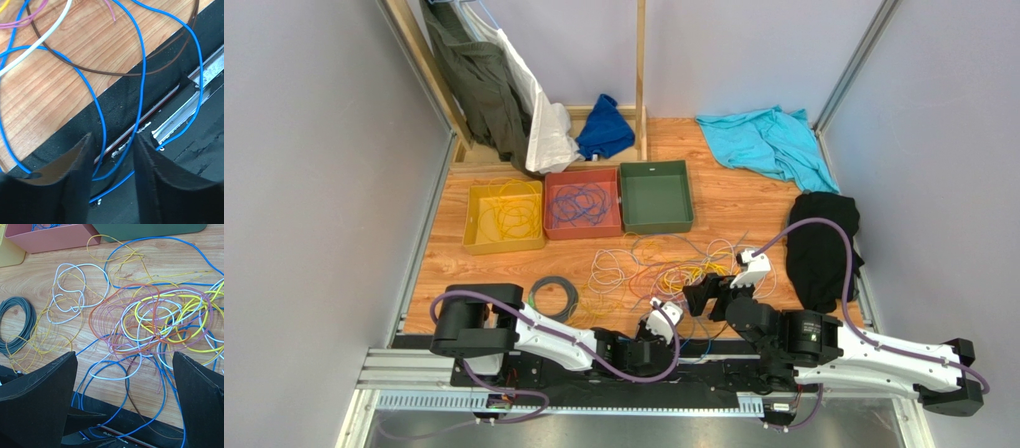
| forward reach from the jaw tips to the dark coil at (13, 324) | 8.1 inches |
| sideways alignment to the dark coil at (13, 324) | left by 9.4 inches |
